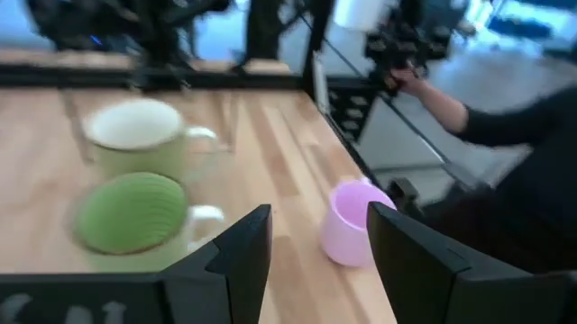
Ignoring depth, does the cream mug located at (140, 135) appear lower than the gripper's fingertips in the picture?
no

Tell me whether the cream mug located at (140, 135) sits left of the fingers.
yes

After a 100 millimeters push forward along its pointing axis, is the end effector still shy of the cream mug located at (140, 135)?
yes

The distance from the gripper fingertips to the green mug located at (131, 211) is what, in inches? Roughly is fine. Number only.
8

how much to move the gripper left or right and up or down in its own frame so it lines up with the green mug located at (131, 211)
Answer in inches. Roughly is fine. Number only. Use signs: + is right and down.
(-6, 3)

